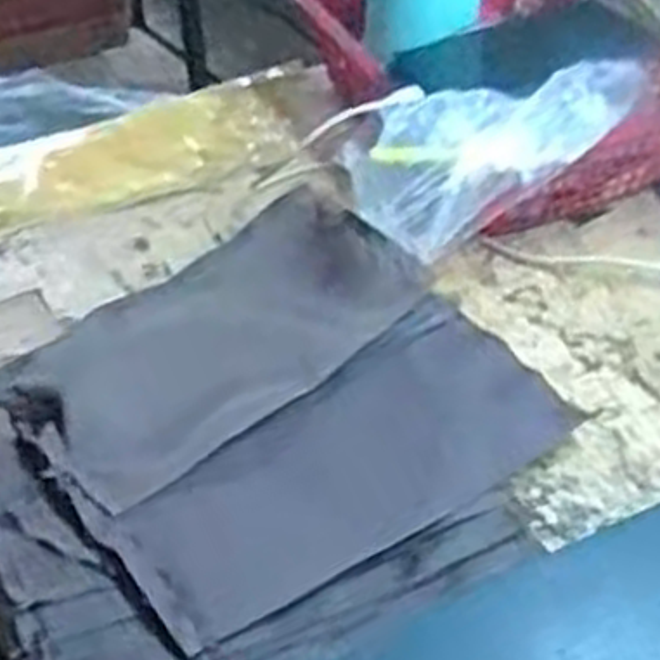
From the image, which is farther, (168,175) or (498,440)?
(168,175)

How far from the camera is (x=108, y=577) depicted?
55.6cm

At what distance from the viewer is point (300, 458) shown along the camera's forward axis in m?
0.616

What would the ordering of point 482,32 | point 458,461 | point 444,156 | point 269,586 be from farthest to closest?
point 482,32, point 444,156, point 458,461, point 269,586

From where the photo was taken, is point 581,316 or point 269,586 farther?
point 581,316

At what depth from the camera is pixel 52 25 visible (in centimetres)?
162.9

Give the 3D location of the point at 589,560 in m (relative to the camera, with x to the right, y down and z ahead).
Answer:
(0.118, 0.105, 0.560)

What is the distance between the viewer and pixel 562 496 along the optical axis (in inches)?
23.81

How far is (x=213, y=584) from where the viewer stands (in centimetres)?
55.1

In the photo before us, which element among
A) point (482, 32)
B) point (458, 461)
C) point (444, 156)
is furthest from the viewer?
point (482, 32)

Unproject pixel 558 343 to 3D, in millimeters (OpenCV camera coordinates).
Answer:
(129, 8, 697)

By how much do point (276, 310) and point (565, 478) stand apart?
0.184 m

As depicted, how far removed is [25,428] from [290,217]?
206 millimetres

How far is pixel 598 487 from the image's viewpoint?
1.994ft

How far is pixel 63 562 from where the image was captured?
1.854 ft

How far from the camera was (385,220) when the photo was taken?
2.305 ft

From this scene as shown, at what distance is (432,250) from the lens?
28.03 inches

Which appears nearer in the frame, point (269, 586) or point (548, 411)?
point (269, 586)

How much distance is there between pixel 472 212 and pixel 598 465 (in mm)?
166

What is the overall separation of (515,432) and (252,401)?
0.441 ft

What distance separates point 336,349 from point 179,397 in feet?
0.295

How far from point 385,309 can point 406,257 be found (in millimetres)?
35

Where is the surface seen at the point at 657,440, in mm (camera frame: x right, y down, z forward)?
(169, 57, 635)
